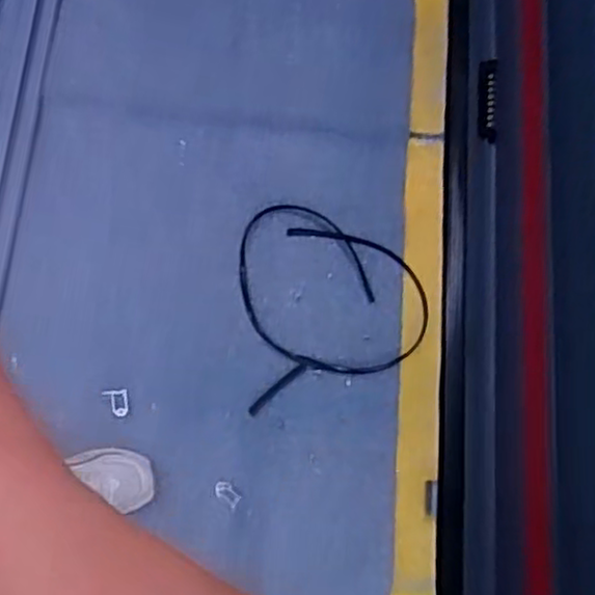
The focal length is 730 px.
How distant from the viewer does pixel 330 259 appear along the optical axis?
1382 millimetres

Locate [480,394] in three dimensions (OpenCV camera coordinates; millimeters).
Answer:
(96, 51, 393)

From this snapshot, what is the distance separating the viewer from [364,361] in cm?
133.7

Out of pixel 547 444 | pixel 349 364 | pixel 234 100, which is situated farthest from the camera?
pixel 234 100

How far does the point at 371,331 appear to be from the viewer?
1.35 m

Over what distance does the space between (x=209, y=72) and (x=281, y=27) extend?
0.588ft

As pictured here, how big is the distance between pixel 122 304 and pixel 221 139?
36.9cm

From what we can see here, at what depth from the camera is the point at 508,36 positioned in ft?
1.23

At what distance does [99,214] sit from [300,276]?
41.4 centimetres

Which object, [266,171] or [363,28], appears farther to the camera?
[363,28]

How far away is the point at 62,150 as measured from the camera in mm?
1411

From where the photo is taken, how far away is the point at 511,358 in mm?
380

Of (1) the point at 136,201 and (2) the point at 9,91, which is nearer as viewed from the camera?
(1) the point at 136,201

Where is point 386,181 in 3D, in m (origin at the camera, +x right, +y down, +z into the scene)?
(0.176, -0.229, 1.458)

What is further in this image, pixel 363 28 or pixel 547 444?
pixel 363 28

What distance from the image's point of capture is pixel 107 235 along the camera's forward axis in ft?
4.65

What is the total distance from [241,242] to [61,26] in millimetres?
606

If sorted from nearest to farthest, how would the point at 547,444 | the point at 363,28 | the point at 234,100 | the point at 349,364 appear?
the point at 547,444 → the point at 349,364 → the point at 234,100 → the point at 363,28

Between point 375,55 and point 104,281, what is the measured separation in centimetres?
76.8

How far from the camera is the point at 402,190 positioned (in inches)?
57.01

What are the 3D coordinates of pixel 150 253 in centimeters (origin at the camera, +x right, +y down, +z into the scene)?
(-28.4, -8.4, 140.5)

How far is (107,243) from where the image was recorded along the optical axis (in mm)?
1420

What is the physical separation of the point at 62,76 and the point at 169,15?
0.26 meters
